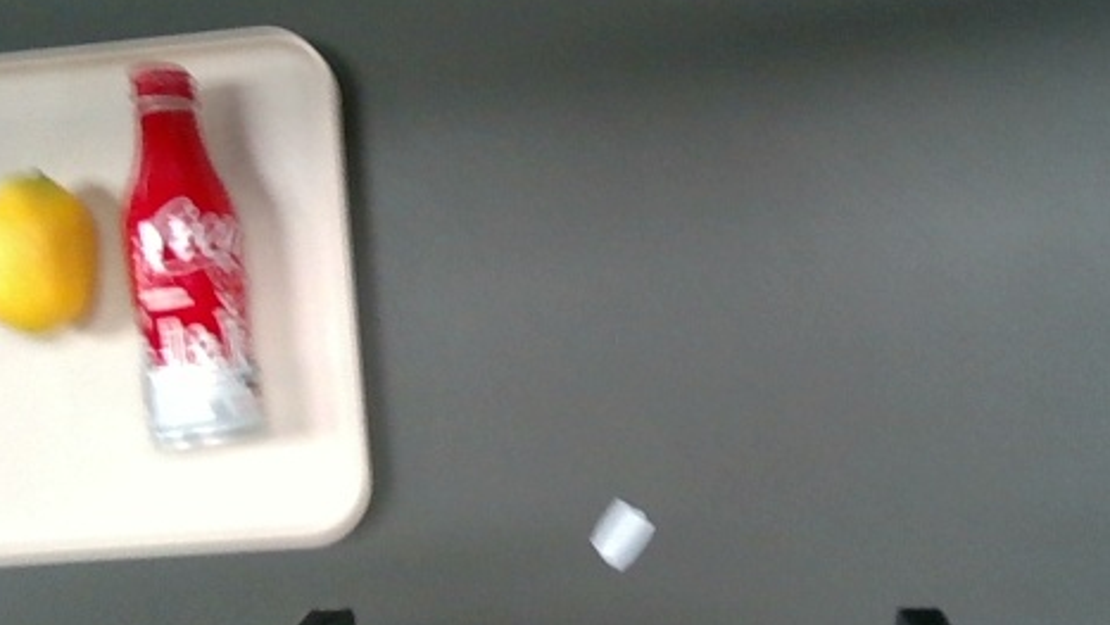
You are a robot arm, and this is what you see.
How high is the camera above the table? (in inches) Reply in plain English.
It's 18.6 in up.
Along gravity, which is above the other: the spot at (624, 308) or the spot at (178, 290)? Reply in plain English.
It's the spot at (178, 290).
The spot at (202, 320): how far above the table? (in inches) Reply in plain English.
It's 1.4 in up.
